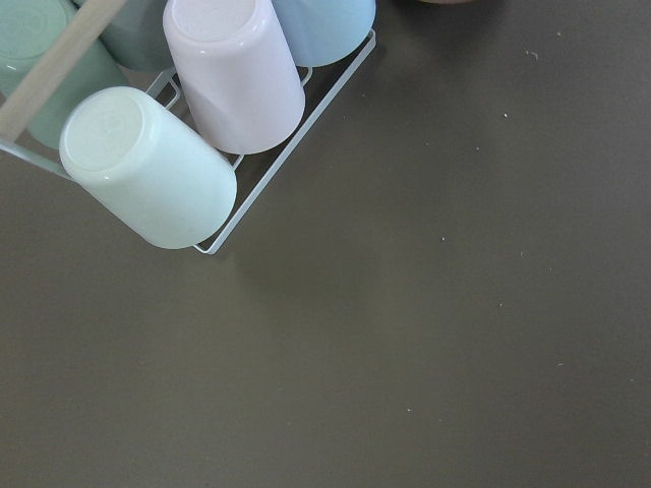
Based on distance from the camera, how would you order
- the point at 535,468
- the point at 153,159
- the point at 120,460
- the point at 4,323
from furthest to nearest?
the point at 4,323 → the point at 120,460 → the point at 535,468 → the point at 153,159

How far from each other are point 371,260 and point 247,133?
0.147 metres

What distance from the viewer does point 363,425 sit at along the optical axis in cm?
36.6

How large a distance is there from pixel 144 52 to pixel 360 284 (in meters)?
0.226

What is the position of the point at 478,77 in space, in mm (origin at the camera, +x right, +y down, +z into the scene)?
(125, -138, 387)

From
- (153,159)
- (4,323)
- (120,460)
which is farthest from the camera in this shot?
(4,323)

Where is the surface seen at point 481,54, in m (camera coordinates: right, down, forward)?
(0.128, -0.158, 0.389)

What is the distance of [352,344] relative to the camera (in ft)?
1.229

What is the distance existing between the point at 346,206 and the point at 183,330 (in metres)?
0.169

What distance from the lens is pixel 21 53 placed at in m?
0.253

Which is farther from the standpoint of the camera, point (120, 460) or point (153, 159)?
point (120, 460)

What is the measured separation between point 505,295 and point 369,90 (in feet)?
0.652

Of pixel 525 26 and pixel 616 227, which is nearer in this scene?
pixel 616 227

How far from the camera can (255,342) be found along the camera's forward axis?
1.261 feet

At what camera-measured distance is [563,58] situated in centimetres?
38.0

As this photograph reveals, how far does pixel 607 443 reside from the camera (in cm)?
34.4

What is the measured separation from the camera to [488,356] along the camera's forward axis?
36.1 cm

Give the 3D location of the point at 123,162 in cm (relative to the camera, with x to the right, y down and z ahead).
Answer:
(-10.2, -4.3, 23.8)

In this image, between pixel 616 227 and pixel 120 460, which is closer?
pixel 616 227

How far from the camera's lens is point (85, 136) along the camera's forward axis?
242mm

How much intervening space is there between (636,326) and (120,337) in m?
0.407

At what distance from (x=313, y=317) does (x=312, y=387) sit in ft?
0.180

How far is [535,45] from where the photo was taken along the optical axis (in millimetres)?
384
